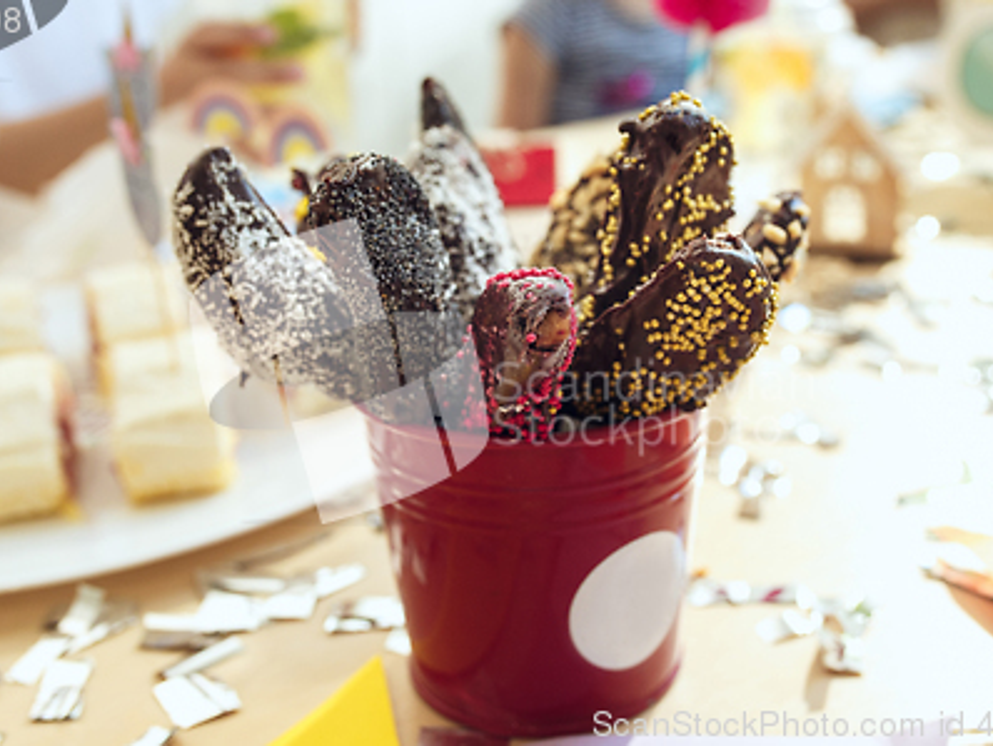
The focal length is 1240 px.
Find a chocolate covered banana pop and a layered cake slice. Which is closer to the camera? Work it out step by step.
Chocolate covered banana pop: pixel (260, 280), depth ~ 43.4 cm
Layered cake slice: pixel (3, 440), depth ~ 67.0 cm
Comparison: 43.4 < 67.0
Closer to the camera: chocolate covered banana pop
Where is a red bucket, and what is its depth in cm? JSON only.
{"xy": [542, 570], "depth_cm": 46.6}
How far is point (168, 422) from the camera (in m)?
0.67
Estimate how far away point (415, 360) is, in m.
0.44
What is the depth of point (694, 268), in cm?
41.5
